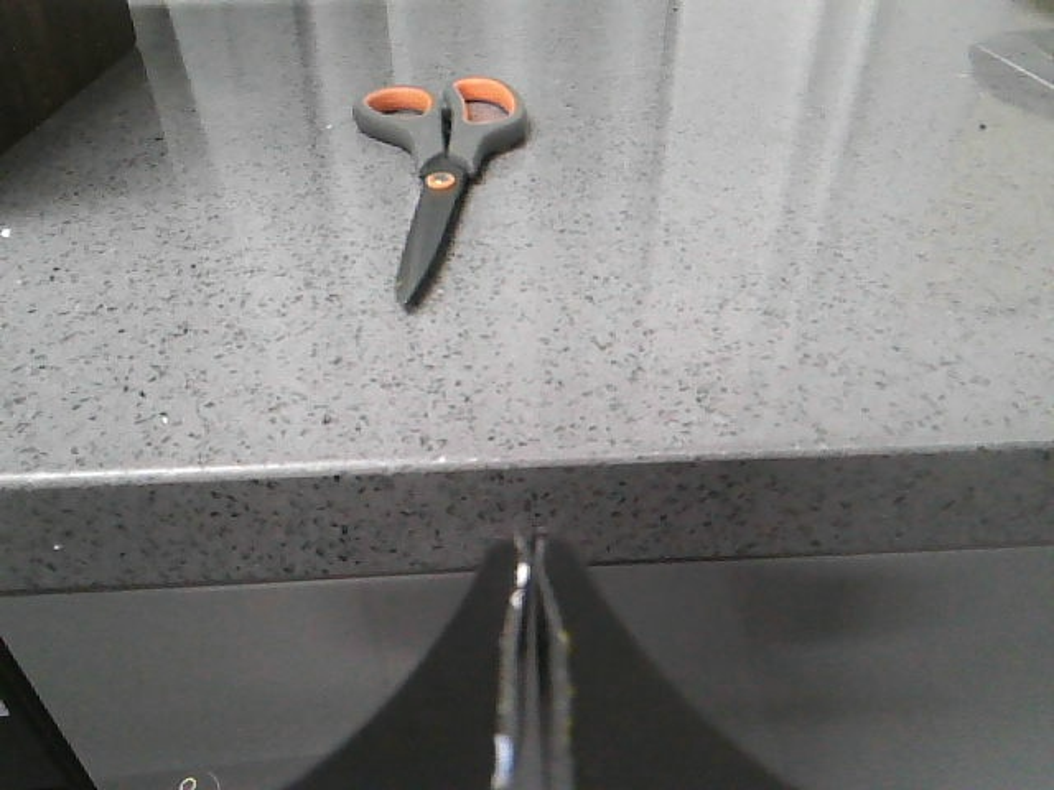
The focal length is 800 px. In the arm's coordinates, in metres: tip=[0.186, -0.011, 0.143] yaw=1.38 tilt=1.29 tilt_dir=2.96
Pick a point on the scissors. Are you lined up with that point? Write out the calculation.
Scissors: at (452, 130)
Where the gripper would land if lowered vertically: (548, 745)
Error right in the picture ≈ -0.031 m
Error up in the picture ≈ 0.267 m
Picture right, in the arm's axes = (cos(yaw), sin(yaw)) = (cos(1.38), sin(1.38)) = (0.190, 0.982)
Picture up, in the arm's axes = (-sin(yaw), cos(yaw)) = (-0.982, 0.190)
Move = error right × picture right + error up × picture up = -0.031 × (0.190, 0.982) + 0.267 × (-0.982, 0.190) = (-0.268, 0.020) m
Goal = tip + move = (0.186, -0.011) + (-0.268, 0.020) = (-0.082, 0.009) m
Distance to move = √((-0.268)² + 0.020²) = 0.269 m
Lined up (within 0.02 m)? 0.269 ≥ 0.02, so no
